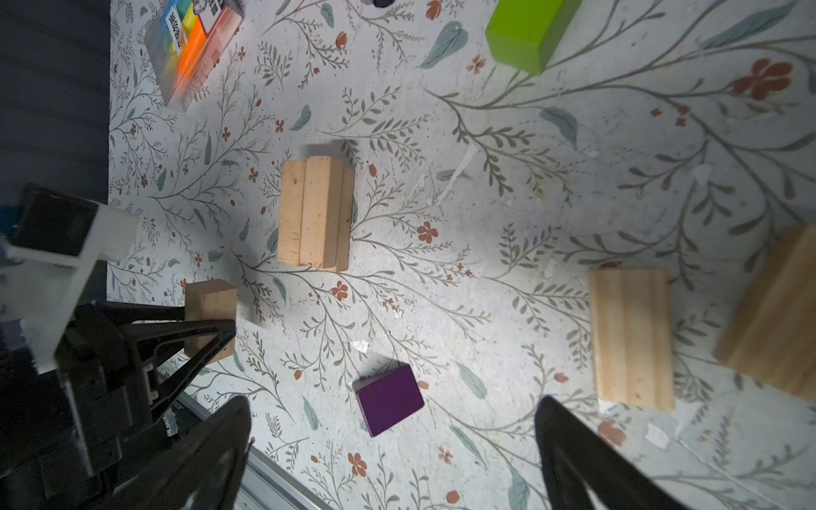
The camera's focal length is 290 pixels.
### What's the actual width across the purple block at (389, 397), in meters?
Around 0.041 m, I'd say.

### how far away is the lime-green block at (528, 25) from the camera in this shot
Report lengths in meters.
The camera is 0.137 m from the lime-green block at (528, 25).

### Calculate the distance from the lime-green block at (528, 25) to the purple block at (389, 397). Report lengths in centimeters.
Roughly 21.6 cm in a straight line.

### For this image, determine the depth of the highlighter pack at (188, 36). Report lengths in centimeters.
It's about 30.2 cm away.

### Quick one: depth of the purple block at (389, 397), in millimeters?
It's 197 mm away.

